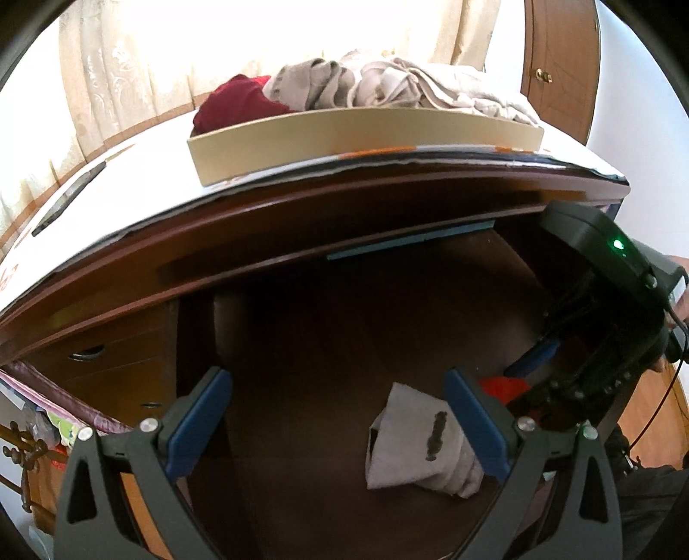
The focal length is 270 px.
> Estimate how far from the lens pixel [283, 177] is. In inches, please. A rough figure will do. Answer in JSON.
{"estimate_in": 5}
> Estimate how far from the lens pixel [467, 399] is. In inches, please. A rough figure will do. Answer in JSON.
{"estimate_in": 3}
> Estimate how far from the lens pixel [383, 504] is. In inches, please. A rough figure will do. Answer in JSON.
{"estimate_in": 6}
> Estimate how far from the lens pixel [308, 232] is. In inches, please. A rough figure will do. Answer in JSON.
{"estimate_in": 6}
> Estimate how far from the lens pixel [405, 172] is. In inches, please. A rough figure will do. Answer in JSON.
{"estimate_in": 5}
